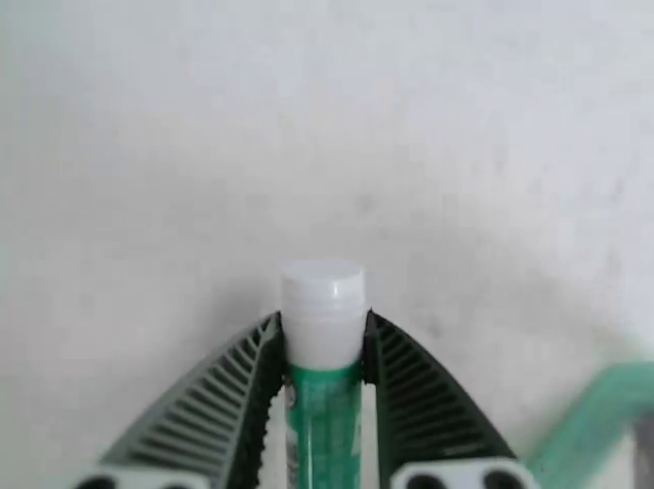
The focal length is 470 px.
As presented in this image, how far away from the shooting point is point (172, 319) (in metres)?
0.182

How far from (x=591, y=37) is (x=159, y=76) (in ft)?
0.468

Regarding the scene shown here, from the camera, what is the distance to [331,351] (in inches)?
4.64

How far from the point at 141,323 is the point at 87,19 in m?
0.109

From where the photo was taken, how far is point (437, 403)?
98 millimetres

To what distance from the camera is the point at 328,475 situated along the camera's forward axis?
0.123 m

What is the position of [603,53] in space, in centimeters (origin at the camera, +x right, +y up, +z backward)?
(9.0, 6.2, -15.2)

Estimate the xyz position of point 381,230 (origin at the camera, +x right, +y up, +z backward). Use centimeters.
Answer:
(2.0, 0.5, -17.1)

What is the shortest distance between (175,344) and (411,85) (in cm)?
13.1

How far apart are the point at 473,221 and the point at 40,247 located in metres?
0.161

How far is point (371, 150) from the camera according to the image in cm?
16.4

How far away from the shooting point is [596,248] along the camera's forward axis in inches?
6.65

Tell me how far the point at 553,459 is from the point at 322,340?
0.415ft

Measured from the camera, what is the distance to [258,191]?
16.9 centimetres

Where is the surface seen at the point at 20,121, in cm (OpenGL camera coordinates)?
(-10.8, 4.3, -16.5)

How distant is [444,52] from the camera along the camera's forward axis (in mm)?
154

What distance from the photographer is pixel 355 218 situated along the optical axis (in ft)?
0.557
